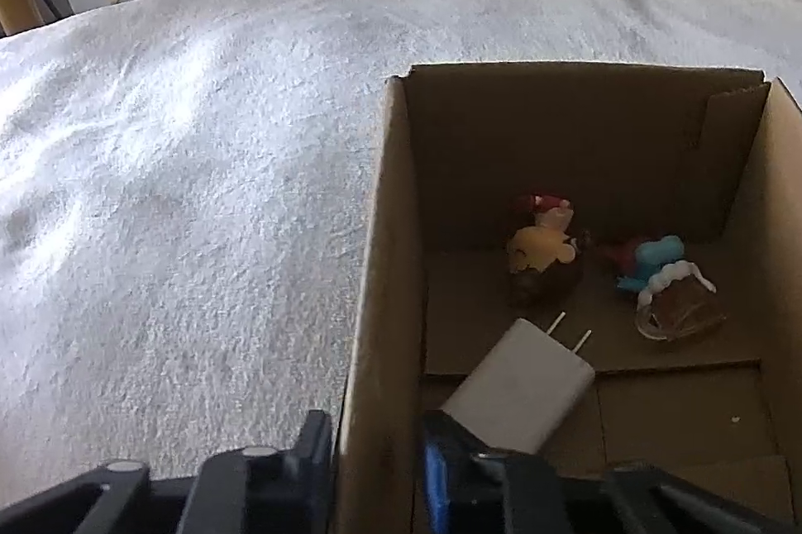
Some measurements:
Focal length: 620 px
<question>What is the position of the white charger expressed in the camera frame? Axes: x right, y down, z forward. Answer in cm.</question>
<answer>(5.2, 3.5, 20.0)</answer>
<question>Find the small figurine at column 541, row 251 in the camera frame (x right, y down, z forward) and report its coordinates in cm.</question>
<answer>(6.2, -1.0, 22.4)</answer>
